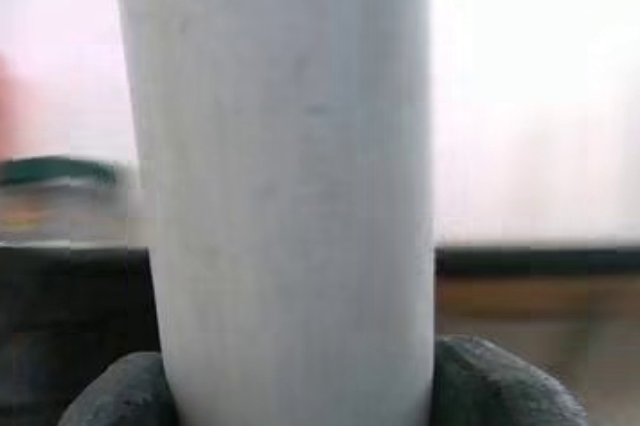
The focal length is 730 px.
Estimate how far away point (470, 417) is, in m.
0.080
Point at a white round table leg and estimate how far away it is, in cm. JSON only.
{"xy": [288, 232], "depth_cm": 7.5}
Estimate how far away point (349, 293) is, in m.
0.077
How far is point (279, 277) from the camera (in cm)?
7.6
